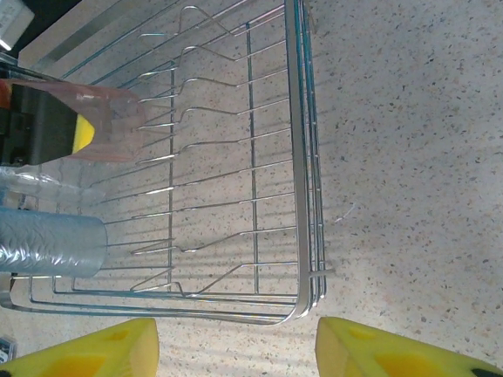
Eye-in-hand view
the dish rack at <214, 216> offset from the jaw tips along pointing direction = 26.8 centimeters
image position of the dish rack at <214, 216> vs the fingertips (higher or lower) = higher
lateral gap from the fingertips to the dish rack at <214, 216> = 2.2 centimeters to the left
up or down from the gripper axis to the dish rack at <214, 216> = down
